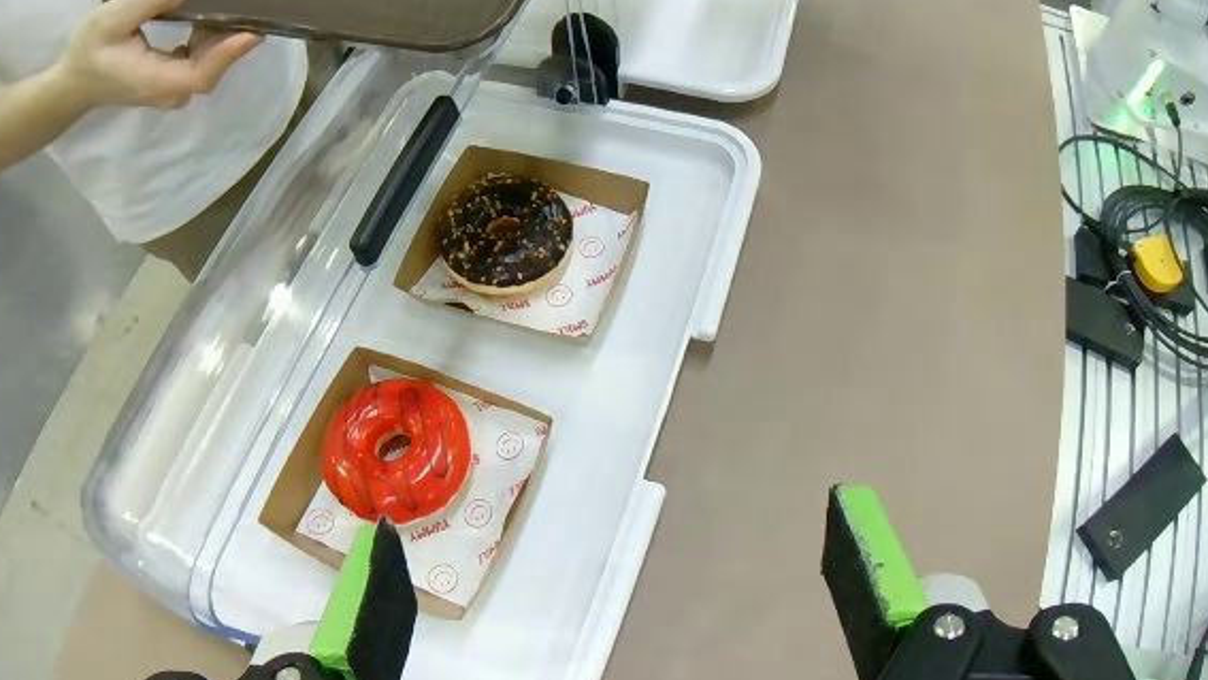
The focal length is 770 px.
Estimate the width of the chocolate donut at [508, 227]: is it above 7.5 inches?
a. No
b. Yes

a. No

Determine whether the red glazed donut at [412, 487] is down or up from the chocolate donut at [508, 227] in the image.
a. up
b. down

b. down

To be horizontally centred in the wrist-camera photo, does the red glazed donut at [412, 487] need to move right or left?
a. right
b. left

a. right

